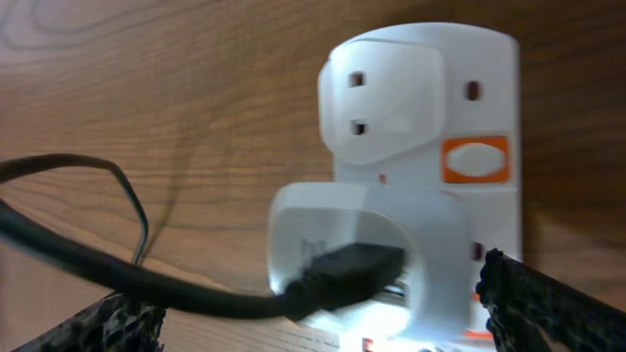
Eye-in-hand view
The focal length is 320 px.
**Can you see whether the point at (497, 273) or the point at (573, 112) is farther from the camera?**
the point at (573, 112)

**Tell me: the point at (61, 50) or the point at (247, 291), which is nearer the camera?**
the point at (247, 291)

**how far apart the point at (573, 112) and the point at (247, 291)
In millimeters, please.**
181 mm

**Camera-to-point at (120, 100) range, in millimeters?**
251 mm

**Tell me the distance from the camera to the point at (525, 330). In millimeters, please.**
75 mm

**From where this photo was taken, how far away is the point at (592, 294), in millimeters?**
112 mm

